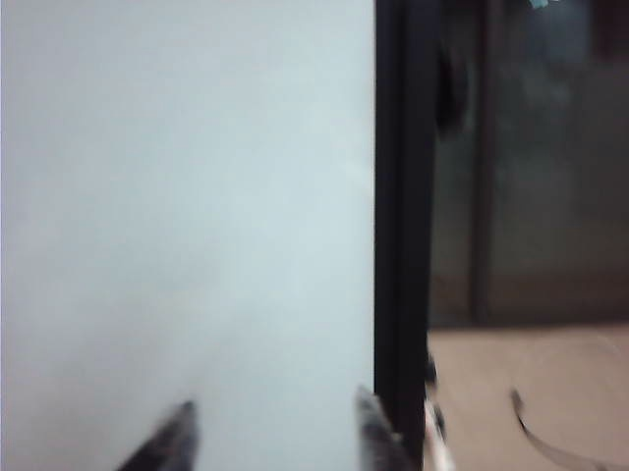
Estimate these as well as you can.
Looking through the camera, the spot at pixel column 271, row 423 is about 0.352 m away.
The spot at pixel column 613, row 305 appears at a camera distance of 2.178 m.
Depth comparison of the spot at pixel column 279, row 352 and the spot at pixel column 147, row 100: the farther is the spot at pixel column 279, row 352.
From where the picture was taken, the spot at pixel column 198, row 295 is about 0.319 m away.
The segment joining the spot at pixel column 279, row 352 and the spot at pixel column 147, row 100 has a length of 0.196 m.
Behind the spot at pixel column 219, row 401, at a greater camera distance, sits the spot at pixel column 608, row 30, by 1.468 m.
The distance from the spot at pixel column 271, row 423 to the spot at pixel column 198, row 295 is 0.120 m.
